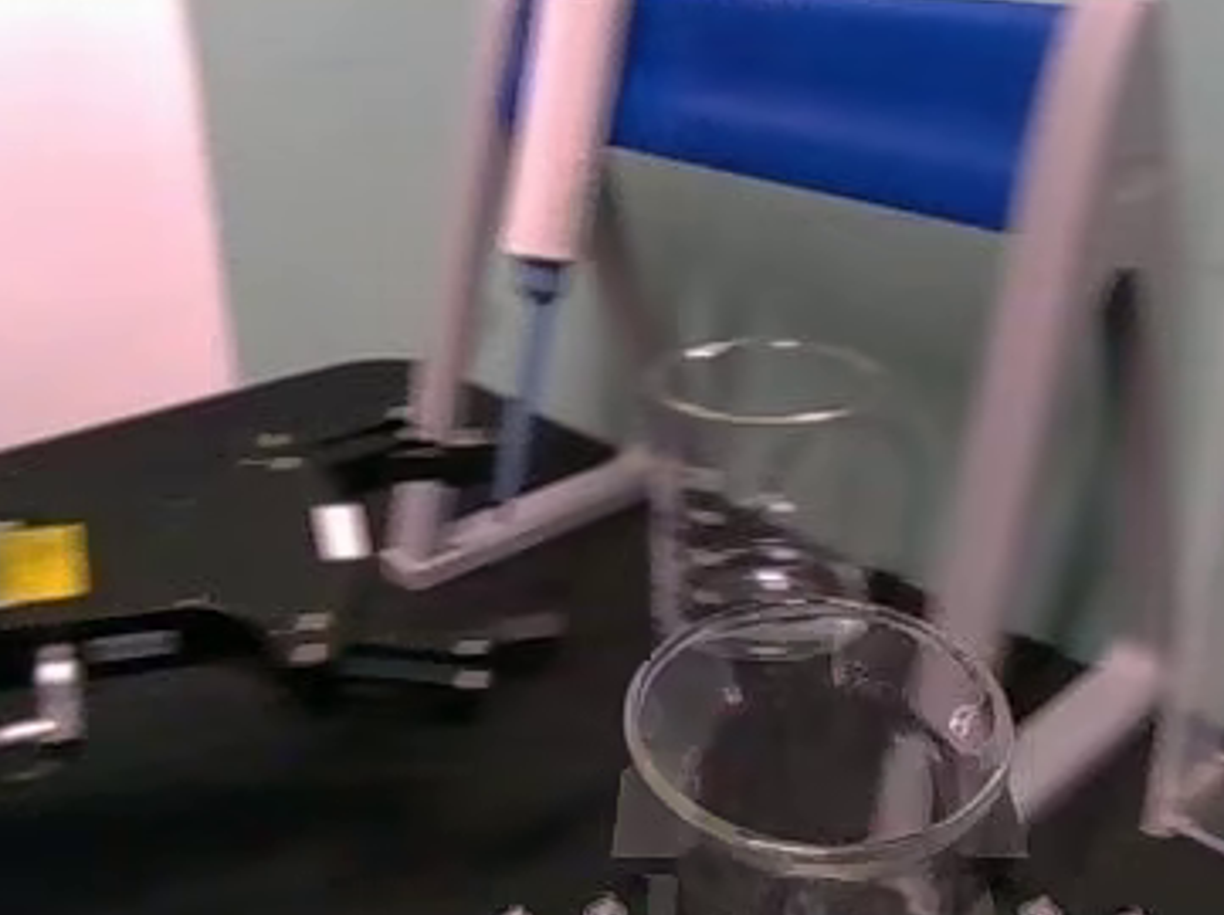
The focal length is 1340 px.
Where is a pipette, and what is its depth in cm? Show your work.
Position in the image: (574, 49)
Opposite edges: (509, 192), (593, 204)
Size in pixels = sqrt((593 - 509)^2 + (204 - 192)^2) = 85 px
Actual size: about 3.2 cm
Distance from the camera = focal length * actual size / size in pixels = 1340 * 3.2 / 85 = 50.4 cm
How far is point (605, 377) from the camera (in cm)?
73.1
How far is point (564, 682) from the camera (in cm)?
52.7
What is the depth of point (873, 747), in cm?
16.6
